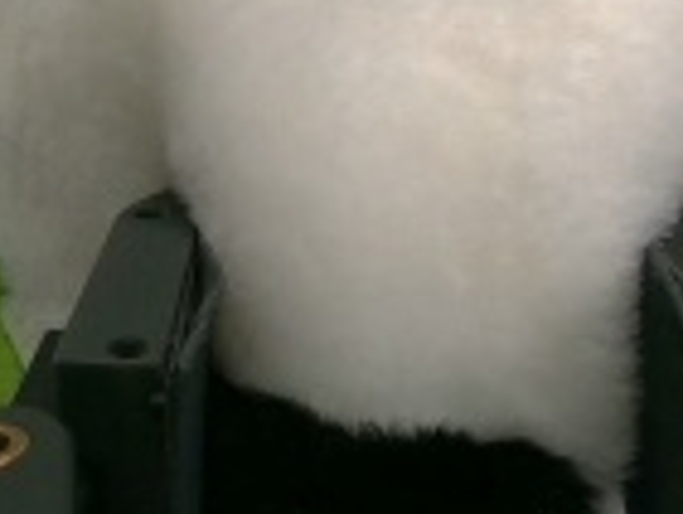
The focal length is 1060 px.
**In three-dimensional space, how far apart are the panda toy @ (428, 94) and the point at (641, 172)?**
2.3 centimeters

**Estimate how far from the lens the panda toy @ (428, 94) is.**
10.2 centimeters

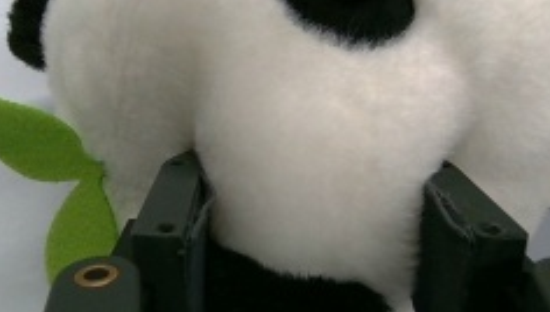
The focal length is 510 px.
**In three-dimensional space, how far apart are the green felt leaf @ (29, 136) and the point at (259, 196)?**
7.3 centimeters

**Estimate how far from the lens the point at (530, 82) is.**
10.9 centimeters

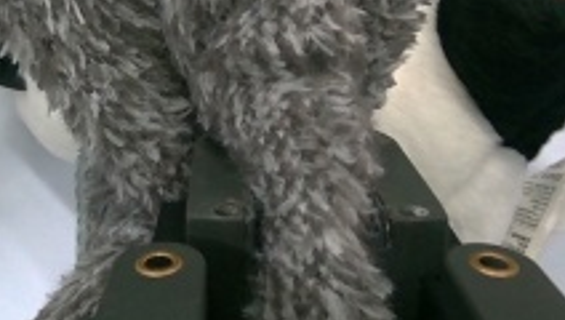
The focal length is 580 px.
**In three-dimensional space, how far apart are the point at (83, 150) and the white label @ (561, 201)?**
18.2 centimeters

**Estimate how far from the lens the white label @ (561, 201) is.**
22.0 centimeters

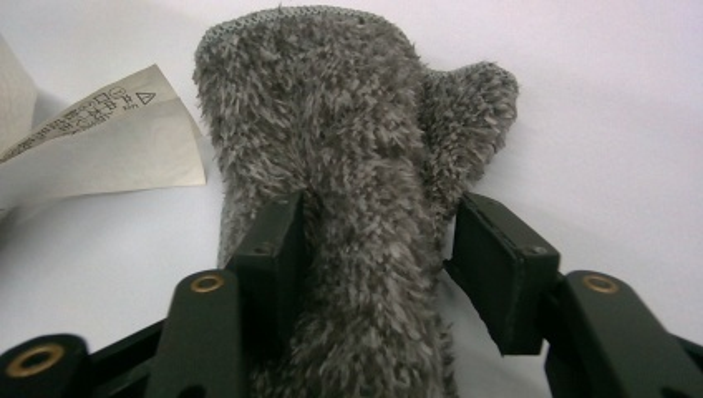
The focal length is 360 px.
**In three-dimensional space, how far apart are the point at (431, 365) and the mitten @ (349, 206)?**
3.8 centimeters

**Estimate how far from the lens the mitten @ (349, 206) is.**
8.6 centimeters

